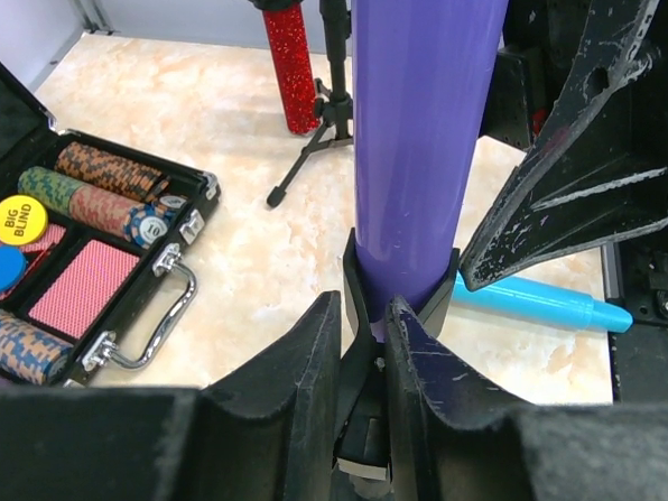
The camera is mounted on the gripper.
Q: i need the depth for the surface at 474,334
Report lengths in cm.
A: The surface at 474,334 sits about 42.4 centimetres away.
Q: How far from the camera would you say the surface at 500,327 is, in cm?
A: Roughly 42.5 centimetres.
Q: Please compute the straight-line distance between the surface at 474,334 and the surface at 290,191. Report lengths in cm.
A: Estimated: 24.4 centimetres.
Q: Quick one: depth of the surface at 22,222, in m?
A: The surface at 22,222 sits about 0.488 metres away.
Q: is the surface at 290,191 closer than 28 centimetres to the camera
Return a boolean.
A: false
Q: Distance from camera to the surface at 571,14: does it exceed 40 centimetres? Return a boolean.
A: false
